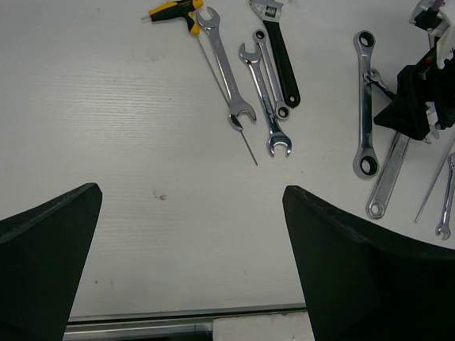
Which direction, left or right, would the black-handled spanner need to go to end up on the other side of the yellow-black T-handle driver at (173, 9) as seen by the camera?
Left.
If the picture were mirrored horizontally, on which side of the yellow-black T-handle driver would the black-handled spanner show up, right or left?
Left.
